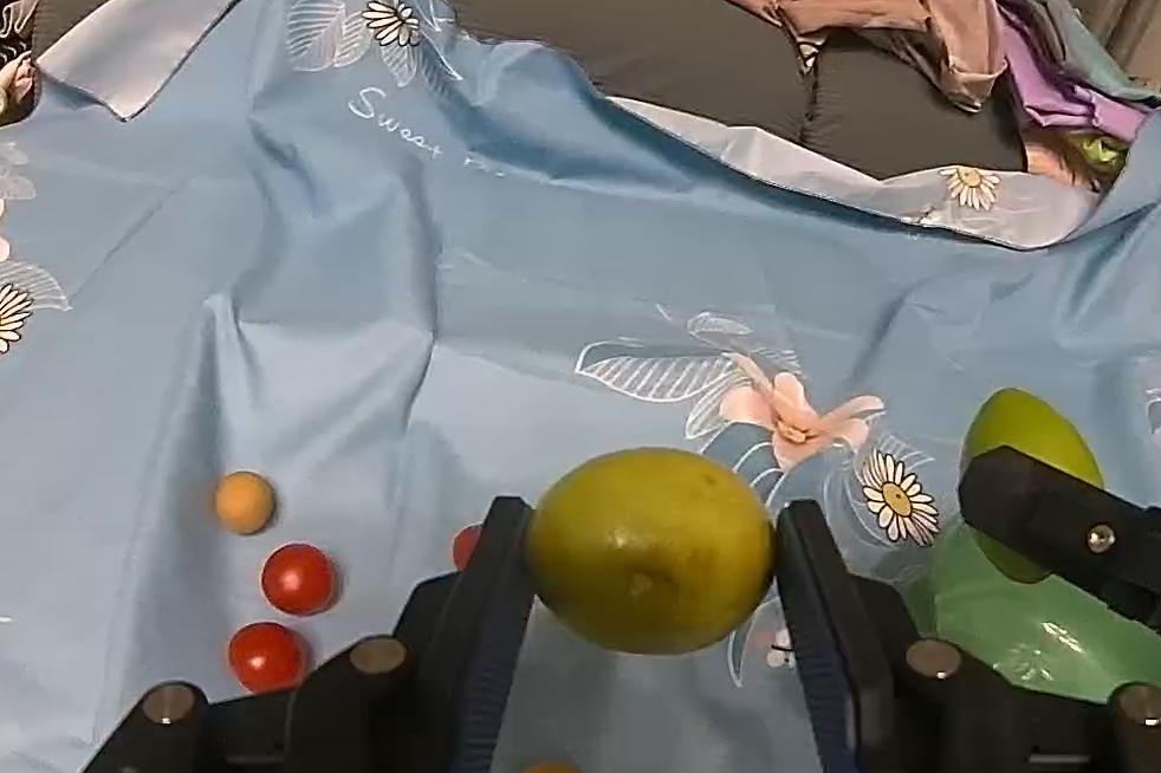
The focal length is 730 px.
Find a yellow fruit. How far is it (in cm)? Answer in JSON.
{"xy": [652, 547], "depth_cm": 9.9}
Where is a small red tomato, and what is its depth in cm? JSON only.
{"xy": [297, 579], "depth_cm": 23.7}
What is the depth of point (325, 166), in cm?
43.4
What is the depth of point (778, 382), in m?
0.445
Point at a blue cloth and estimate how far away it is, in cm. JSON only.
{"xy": [363, 254], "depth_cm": 39.1}
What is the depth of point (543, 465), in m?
0.346
